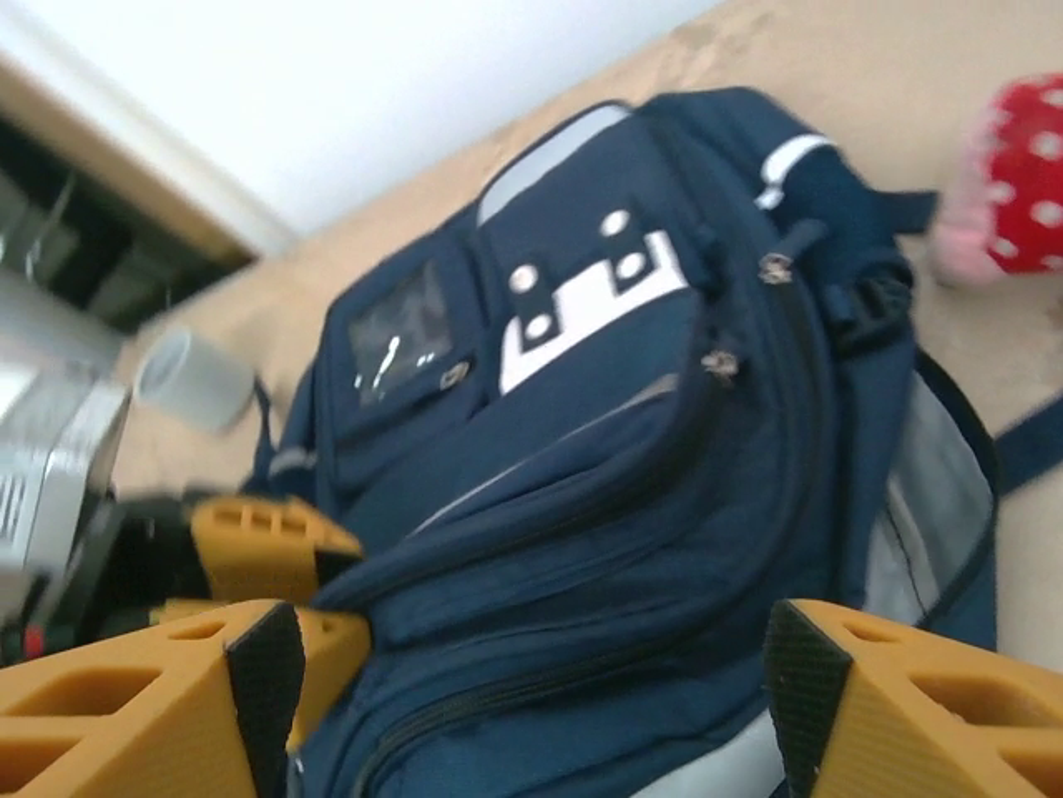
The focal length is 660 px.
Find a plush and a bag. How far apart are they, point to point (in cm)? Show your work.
Plush: pixel (999, 225), depth ≈ 25.6 cm
Bag: pixel (562, 572), depth ≈ 20.2 cm
Offset across the image ≈ 21.4 cm
Depth offset = 25.6 − 20.2 = 5.4 cm
Distance = √(offset across the image² + depth offset²) = √(21.4² + 5.4²) = 22.1 cm
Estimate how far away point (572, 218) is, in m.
0.375
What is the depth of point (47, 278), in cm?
254.5
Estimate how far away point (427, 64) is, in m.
0.606
